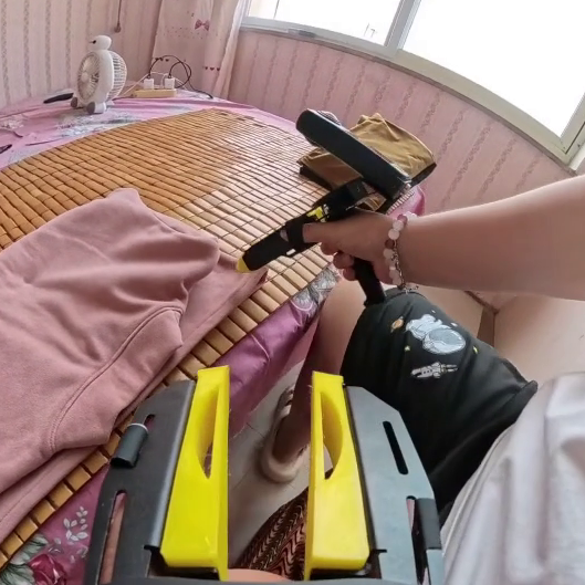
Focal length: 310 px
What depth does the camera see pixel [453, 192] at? 157 cm.
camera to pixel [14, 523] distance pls 17 cm.
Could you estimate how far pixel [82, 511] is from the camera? 22 cm.
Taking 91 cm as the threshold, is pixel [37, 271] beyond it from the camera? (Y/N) N.
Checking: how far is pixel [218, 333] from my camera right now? 41 cm.
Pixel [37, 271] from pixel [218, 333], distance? 31 cm.
